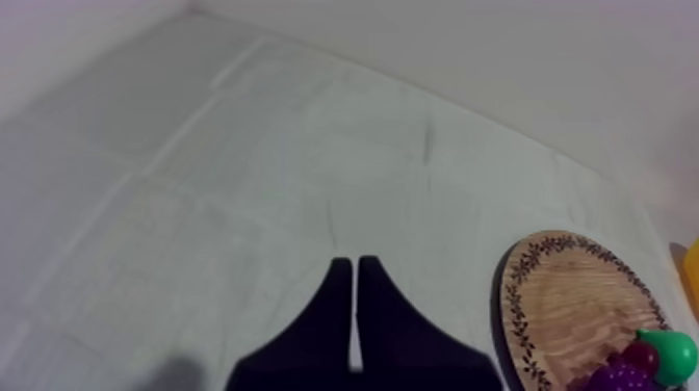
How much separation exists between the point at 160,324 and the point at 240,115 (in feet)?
0.931

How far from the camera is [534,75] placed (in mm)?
590

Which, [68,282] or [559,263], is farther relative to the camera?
[559,263]

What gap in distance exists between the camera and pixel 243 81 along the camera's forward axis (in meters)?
0.527

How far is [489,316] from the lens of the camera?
351 mm

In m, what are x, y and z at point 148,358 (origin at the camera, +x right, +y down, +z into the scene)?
(-0.144, 0.115, 0.246)

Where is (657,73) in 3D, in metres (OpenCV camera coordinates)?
(0.528, -0.215, 0.514)

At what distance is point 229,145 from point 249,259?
6.10 inches

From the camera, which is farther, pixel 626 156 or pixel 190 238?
pixel 626 156

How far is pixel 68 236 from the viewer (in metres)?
0.295

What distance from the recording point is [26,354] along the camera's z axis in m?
0.212

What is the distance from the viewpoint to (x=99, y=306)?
26.2 cm

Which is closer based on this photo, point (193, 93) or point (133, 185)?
point (133, 185)

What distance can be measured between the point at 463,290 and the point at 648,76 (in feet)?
1.715

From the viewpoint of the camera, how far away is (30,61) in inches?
14.20

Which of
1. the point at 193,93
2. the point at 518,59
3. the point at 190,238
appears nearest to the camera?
the point at 190,238

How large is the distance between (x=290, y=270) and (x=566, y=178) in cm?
49.1

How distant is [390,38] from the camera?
2.033ft

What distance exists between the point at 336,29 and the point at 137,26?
33.3 centimetres

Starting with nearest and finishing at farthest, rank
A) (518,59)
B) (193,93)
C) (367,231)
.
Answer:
(367,231) → (193,93) → (518,59)

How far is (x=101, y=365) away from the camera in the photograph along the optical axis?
0.759ft

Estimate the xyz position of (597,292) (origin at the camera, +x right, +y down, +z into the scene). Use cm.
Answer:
(29.5, 11.2, 40.4)

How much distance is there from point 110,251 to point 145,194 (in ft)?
0.233
